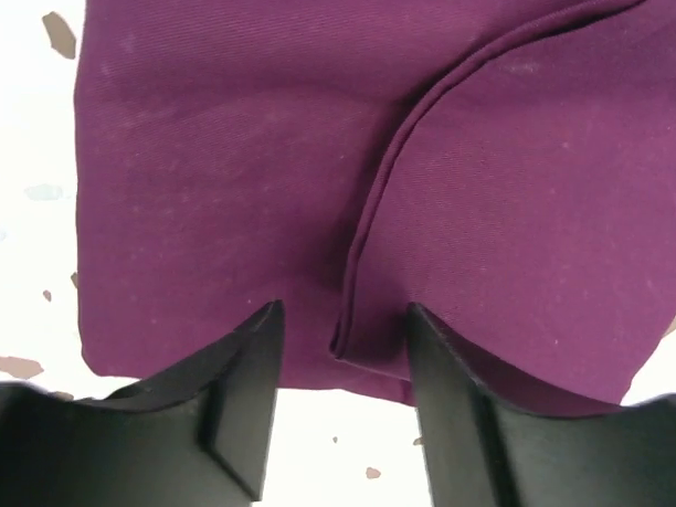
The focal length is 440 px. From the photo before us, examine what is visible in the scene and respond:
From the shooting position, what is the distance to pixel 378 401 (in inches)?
8.81

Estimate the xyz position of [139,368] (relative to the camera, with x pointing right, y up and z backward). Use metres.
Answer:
(-0.081, -0.047, -0.178)

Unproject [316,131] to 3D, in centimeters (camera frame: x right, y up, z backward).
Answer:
(-0.7, 4.0, -14.3)

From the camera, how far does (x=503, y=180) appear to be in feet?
0.490

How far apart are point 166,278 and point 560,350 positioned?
0.163 m

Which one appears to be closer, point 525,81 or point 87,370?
point 525,81

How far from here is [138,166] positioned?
0.144 metres

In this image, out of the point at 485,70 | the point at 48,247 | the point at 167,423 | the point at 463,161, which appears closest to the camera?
the point at 167,423

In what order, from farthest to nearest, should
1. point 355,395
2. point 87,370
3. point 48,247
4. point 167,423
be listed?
point 355,395, point 87,370, point 48,247, point 167,423

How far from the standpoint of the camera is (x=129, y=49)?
125 mm

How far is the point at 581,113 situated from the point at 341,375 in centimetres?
13.6

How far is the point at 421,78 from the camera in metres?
0.129

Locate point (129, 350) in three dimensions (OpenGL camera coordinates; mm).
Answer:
(-83, -39, -174)

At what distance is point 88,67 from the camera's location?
0.130 meters

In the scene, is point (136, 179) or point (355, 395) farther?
point (355, 395)

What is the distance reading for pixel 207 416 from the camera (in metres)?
0.068

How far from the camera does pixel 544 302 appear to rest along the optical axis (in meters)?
0.172

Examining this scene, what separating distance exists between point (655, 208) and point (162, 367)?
20.8cm

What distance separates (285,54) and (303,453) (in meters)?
0.192

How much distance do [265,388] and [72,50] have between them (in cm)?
12.7

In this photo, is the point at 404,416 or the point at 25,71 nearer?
the point at 25,71

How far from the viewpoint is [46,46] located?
5.66 inches

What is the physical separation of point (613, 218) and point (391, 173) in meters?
0.094
